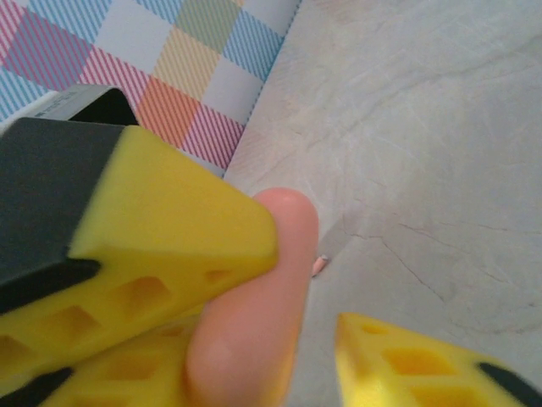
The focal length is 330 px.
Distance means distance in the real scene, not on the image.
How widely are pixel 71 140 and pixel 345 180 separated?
23.3 cm

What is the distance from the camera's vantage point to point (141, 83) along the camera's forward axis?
1.715ft

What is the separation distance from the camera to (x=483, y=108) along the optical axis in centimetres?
18.8

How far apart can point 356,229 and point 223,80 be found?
16.85 inches

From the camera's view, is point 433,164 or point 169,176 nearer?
point 169,176

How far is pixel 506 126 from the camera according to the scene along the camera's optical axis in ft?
0.570

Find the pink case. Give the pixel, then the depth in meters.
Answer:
(253, 313), 0.065 meters

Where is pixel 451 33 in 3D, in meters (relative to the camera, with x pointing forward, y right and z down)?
(0.231, 0.129, -0.120)

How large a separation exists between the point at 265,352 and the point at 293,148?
324mm

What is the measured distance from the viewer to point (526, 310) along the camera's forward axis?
0.452 ft

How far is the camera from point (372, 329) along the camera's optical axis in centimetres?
7.9

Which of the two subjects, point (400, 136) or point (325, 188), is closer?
point (400, 136)

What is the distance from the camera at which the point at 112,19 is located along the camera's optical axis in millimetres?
491

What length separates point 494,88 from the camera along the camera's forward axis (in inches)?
7.39

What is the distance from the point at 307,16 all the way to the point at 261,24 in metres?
0.123

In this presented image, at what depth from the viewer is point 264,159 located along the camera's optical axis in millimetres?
431

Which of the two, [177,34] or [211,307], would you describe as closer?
[211,307]

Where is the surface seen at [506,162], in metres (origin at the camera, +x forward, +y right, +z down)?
(0.167, 0.121, -0.021)
